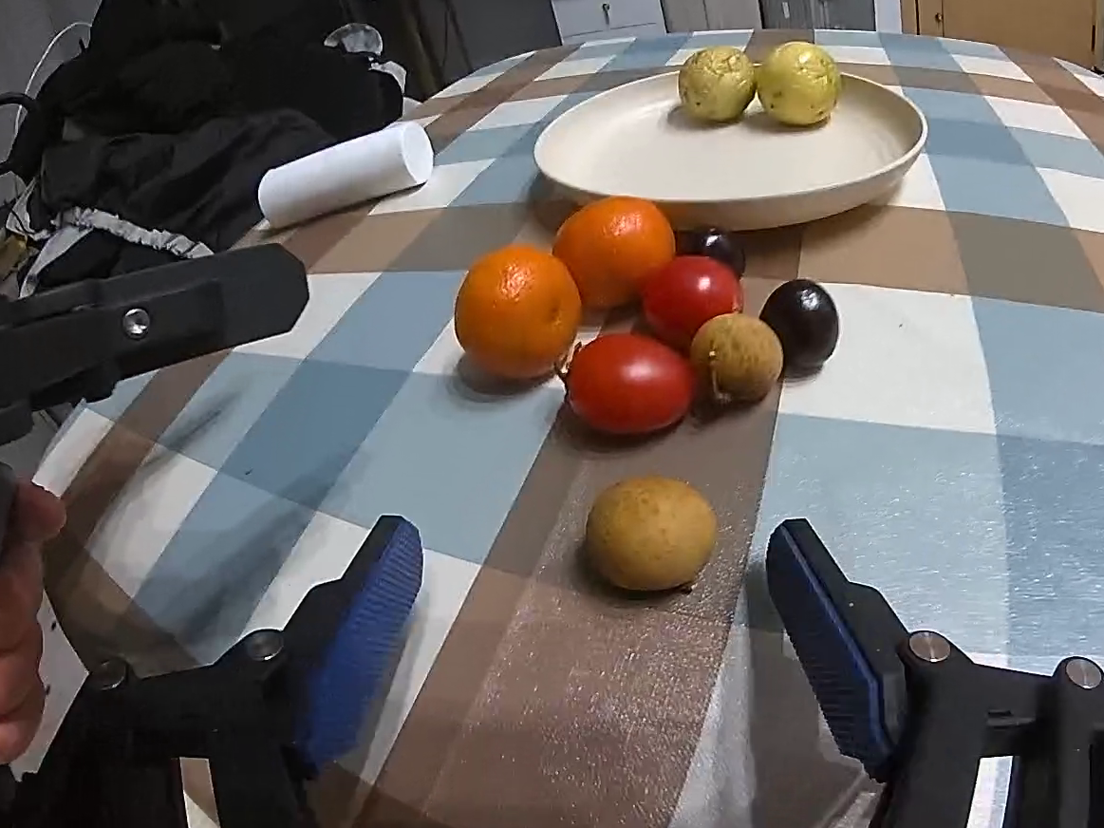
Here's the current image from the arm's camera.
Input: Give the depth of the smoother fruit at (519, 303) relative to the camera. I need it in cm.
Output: 17.1 cm
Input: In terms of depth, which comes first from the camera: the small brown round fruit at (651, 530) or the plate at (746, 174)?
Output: the small brown round fruit
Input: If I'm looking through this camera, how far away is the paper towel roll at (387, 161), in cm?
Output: 33.2 cm
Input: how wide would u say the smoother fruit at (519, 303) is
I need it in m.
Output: 0.038 m
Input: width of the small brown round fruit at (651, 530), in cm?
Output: 2.8 cm
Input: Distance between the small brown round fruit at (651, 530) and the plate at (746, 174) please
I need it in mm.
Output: 209 mm
